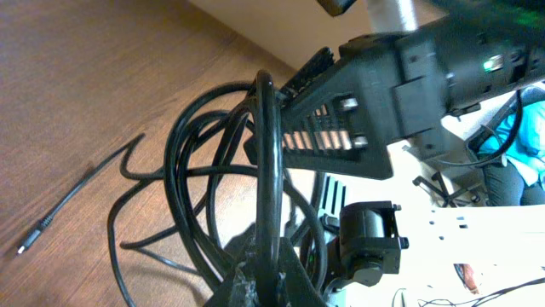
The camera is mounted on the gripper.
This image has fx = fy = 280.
depth of the surface at (432, 255) = 12 inches
the surface at (529, 68) camera range = 6 inches
camera-to-surface at (143, 73) distance = 21 inches
